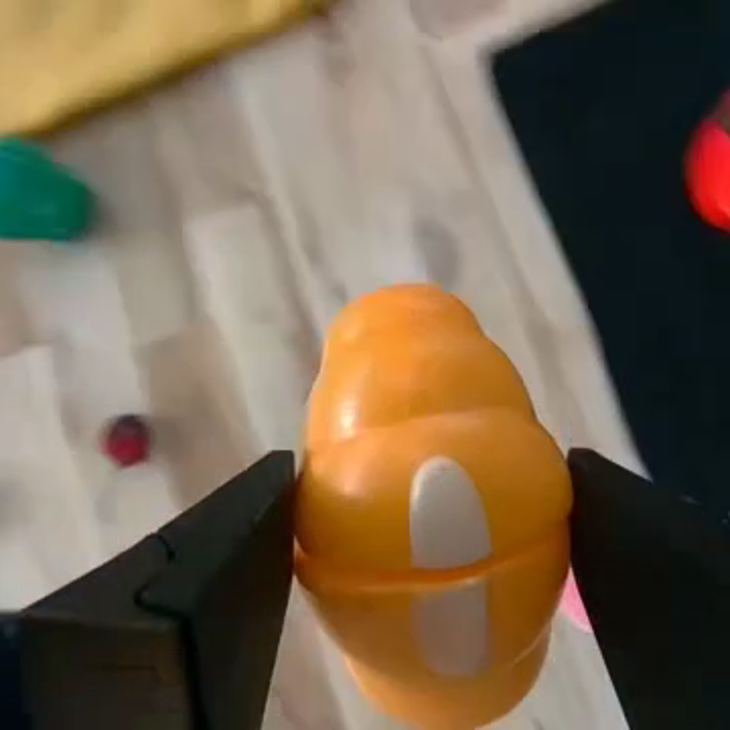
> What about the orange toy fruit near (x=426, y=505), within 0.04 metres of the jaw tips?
yes
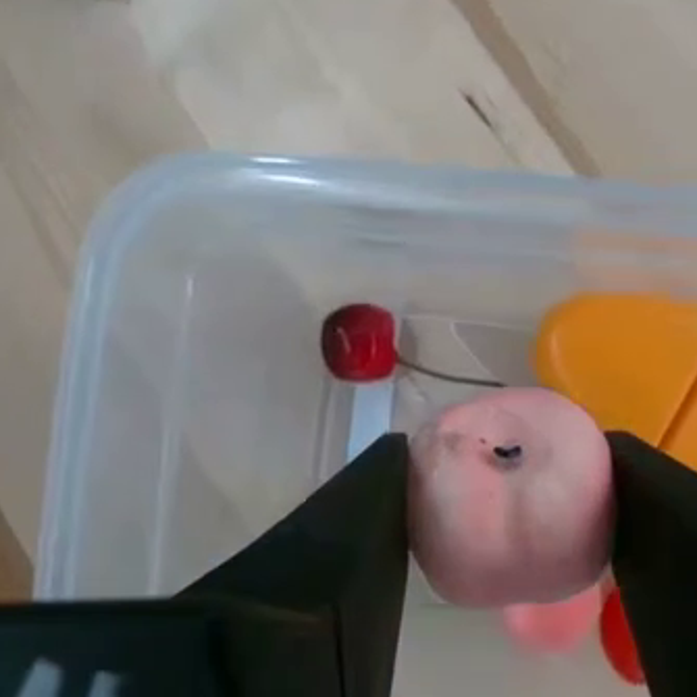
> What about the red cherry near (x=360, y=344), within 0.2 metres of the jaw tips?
yes
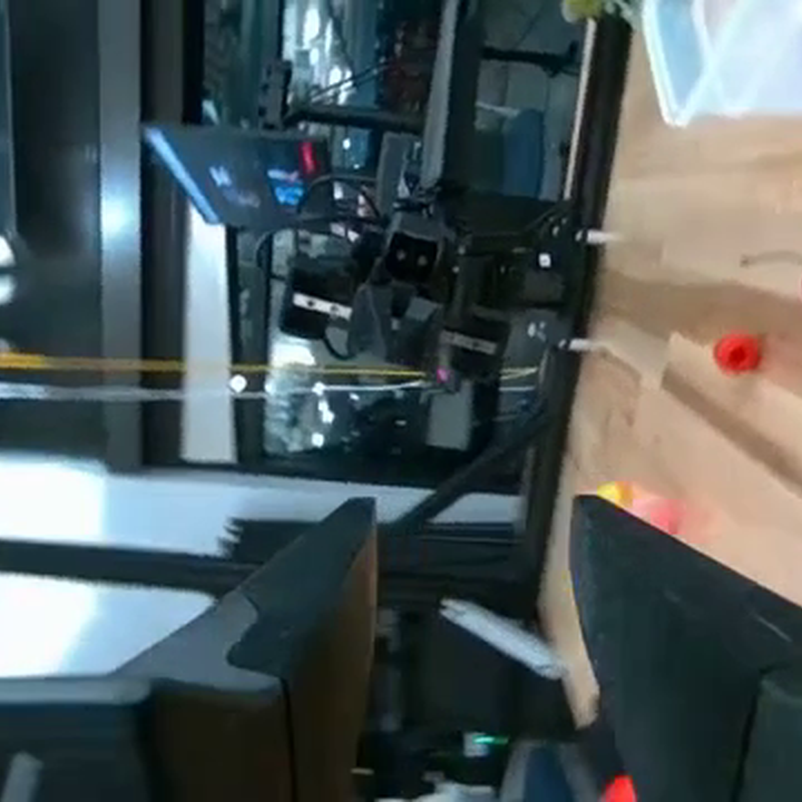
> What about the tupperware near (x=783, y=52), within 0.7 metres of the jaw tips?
yes
